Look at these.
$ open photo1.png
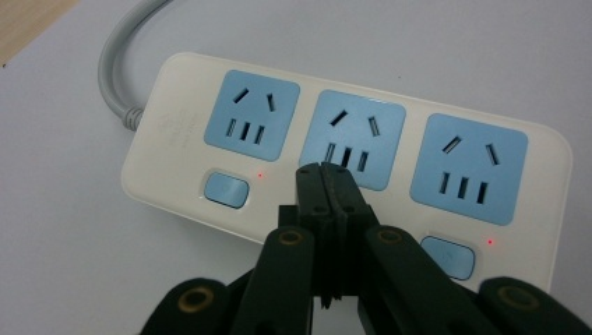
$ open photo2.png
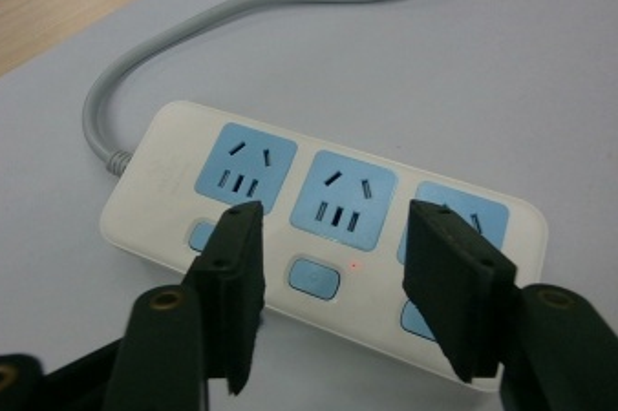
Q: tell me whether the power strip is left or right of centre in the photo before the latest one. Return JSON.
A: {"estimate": "right"}
